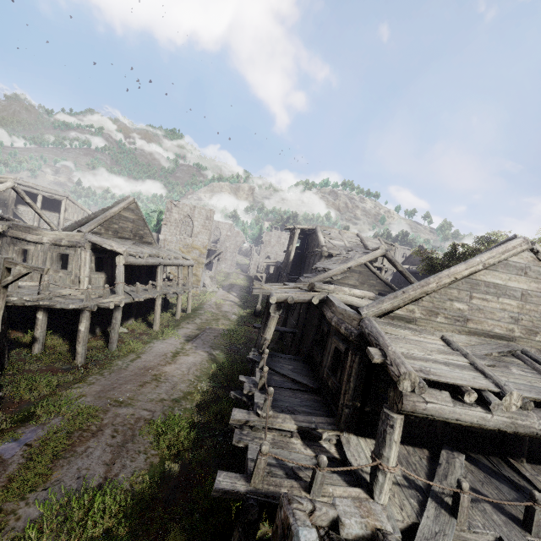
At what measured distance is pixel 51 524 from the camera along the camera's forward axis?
5137 mm

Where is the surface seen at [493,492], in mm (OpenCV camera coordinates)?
(5111, 5092, 6207)

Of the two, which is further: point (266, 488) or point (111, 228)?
point (111, 228)

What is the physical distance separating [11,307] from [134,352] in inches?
292

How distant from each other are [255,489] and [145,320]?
18964mm

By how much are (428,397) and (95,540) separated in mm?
7049

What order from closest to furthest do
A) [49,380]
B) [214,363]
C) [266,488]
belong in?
1. [266,488]
2. [49,380]
3. [214,363]

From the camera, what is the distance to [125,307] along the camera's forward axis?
19.0 meters

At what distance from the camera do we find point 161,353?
48.4 feet

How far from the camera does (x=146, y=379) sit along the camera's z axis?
11.8 meters

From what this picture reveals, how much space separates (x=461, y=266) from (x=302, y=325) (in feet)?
27.3

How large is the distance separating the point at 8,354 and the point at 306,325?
13.7m

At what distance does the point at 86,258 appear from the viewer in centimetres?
1479

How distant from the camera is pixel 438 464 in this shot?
21.5ft

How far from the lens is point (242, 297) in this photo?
3819 cm

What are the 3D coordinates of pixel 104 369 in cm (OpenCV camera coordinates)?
(-744, 445, 1212)

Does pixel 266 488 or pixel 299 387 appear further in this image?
pixel 299 387

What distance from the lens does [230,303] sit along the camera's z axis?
33.7m

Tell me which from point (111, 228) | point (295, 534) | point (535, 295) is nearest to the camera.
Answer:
point (295, 534)

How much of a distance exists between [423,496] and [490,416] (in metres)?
2.24

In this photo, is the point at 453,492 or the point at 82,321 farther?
the point at 82,321

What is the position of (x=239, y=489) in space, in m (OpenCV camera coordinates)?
(-0.57, 4.03, 4.98)

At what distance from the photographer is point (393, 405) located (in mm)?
5512
